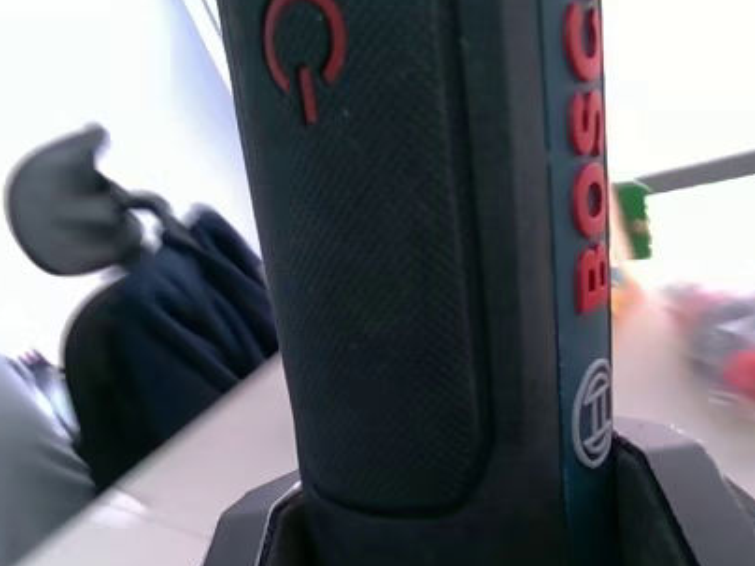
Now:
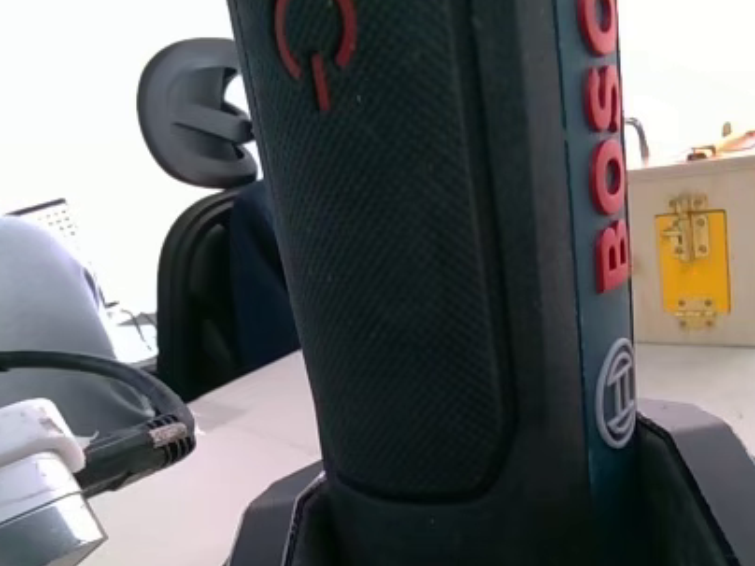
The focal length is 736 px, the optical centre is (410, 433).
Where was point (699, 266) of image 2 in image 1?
hidden
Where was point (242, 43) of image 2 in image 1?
on the gripper
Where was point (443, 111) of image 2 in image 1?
on the gripper
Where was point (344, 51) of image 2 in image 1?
on the gripper
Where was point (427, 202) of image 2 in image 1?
on the gripper
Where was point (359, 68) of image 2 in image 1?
on the gripper
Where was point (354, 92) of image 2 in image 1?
on the gripper
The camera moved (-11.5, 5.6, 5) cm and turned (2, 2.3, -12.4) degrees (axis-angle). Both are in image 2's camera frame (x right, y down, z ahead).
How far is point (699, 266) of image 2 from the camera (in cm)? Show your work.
Same point in image 1: hidden, so can't triangulate
Estimated depth ≈ 50.6 cm
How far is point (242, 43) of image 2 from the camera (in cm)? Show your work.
Same point in image 1: it moves with the camera, so can't triangulate
Estimated depth ≈ 6.5 cm
